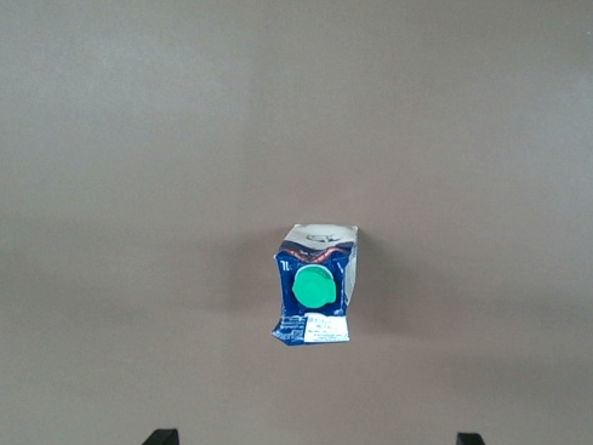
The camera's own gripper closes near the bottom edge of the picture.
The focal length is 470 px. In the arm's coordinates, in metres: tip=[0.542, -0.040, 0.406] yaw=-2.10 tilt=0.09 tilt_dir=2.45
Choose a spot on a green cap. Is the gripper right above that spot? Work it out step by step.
Green cap: at (314, 289)
Going straight down, the gripper lands at: (340, 296)
Error right in the picture: about -0.020 m
Error up in the picture: about 0.006 m
Picture right, in the arm's axes = (cos(yaw), sin(yaw)) = (cos(-2.10), sin(-2.10)) = (-0.505, -0.863)
Picture up, in the arm's axes = (-sin(yaw), cos(yaw)) = (0.863, -0.505)
Move = error right * picture right + error up * picture up = -0.020 * (-0.505, -0.863) + 0.006 * (0.863, -0.505) = (0.015, 0.014) m
New position = tip + move = (0.542, -0.040) + (0.015, 0.014) = (0.557, -0.026) m
Distance to move = sqrt(0.015^2 + 0.014^2) = 0.021 m
Lined up (within 0.02 m)? 0.021 >= 0.02, so no
